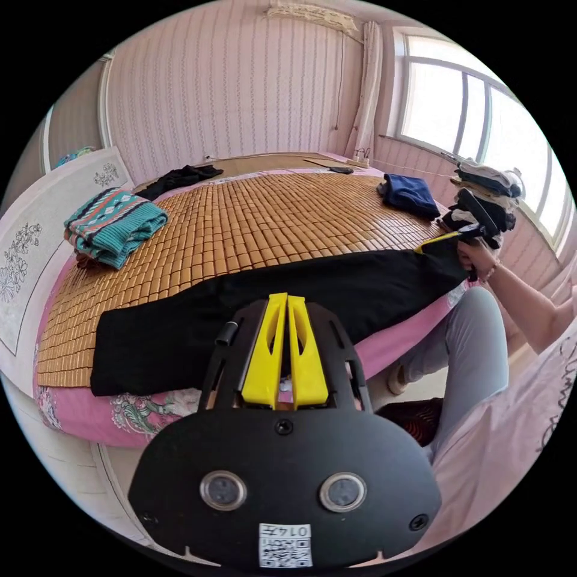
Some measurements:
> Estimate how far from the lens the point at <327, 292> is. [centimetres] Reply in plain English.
The depth is 31.0 cm.
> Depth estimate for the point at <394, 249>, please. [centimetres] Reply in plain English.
46.0 cm.
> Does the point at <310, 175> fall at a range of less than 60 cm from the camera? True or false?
False
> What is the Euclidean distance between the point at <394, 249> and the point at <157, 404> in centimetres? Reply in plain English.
Around 69.3 cm, point to point.
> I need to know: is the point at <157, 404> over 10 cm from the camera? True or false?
True
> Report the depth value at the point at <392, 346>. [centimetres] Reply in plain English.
30.0 cm, roughly.
